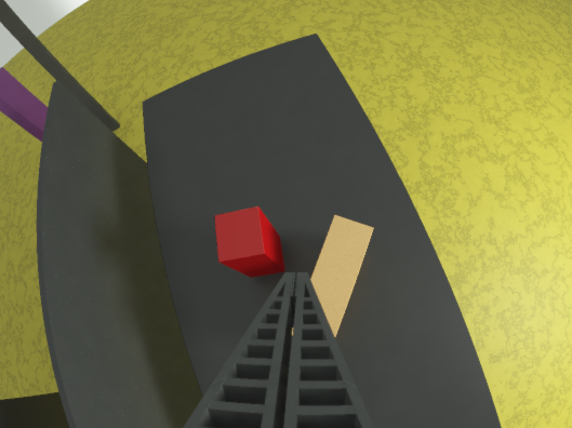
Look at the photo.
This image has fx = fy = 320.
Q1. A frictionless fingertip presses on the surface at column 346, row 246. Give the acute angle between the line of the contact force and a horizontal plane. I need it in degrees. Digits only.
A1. 90

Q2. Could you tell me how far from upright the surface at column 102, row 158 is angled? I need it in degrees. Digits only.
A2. 0

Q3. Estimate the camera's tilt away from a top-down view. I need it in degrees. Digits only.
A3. 21

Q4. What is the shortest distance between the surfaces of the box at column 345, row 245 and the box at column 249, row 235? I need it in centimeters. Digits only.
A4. 7.3

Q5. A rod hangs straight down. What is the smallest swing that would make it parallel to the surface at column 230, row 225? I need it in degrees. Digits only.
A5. 90

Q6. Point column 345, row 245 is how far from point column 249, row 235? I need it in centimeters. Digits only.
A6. 15.4

